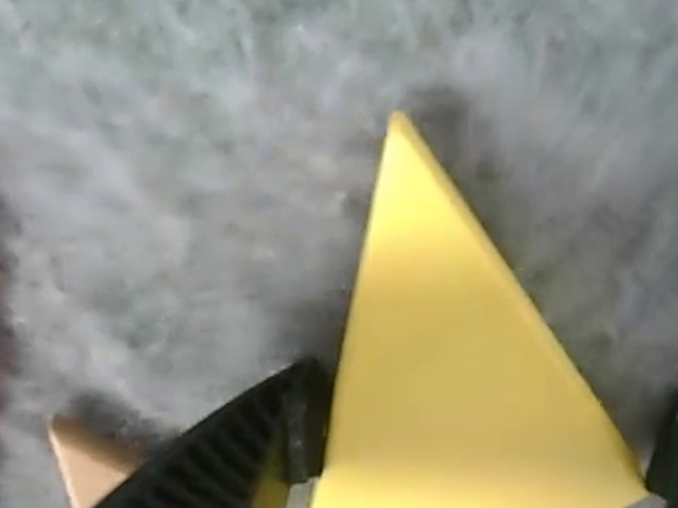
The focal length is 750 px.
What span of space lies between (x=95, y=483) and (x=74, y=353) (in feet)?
0.071

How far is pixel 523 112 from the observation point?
9.4 cm

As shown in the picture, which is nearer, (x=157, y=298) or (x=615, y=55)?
(x=615, y=55)

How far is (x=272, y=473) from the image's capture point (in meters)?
0.103

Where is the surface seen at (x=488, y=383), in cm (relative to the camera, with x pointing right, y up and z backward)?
(2.1, -1.8, -10.6)

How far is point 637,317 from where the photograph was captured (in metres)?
0.105

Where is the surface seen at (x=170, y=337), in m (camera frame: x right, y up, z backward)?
(-0.025, -0.012, -0.113)

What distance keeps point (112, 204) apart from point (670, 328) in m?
0.080

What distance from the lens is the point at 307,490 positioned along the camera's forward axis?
4.88 inches

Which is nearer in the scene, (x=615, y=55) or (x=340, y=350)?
(x=615, y=55)

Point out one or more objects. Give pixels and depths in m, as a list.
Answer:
- yellow triangle (452, 420): 0.109 m

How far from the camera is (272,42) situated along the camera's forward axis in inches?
3.66

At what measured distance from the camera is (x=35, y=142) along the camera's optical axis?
0.101 m

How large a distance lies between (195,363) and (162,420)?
1.3 centimetres

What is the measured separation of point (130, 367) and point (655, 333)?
0.078 metres

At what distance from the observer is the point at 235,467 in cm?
9.9

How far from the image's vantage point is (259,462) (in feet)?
0.331
